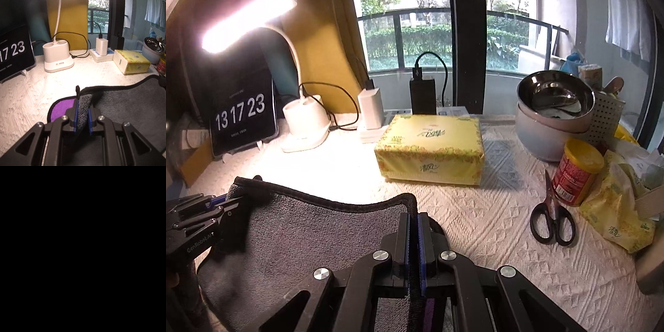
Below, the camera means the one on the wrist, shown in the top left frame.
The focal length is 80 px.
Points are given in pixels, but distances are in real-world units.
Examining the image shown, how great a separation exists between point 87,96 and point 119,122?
81 millimetres

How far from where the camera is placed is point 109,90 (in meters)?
0.171

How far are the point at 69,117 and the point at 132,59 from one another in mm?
240

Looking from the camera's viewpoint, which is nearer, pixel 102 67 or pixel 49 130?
pixel 49 130

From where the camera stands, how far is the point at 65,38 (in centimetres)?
26.0

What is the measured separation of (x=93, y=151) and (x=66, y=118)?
8.2cm

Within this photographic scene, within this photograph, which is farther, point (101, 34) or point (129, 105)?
point (101, 34)

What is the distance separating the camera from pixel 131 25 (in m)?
1.427

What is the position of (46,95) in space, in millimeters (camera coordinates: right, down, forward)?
(-89, 31, 182)

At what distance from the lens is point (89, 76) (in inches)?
9.18

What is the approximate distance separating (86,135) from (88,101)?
2.43 inches

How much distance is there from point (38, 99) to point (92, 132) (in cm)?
15.7

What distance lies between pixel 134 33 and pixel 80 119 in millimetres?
2437

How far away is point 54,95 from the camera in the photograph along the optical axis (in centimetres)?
18.4

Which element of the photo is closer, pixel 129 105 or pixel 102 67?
pixel 129 105

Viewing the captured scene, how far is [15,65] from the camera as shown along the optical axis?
215 mm

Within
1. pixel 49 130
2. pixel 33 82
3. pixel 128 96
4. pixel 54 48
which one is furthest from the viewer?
pixel 54 48

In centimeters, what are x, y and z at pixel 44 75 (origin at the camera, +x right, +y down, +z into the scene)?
(-11.9, -2.4, 23.5)

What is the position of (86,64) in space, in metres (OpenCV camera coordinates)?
(0.012, -0.064, 0.278)

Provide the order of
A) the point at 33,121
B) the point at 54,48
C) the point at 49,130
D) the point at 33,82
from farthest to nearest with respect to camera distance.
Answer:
the point at 54,48 → the point at 33,82 → the point at 33,121 → the point at 49,130

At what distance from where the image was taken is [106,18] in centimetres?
160.6

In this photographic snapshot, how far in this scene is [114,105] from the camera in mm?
152

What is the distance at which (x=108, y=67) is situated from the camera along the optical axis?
266mm
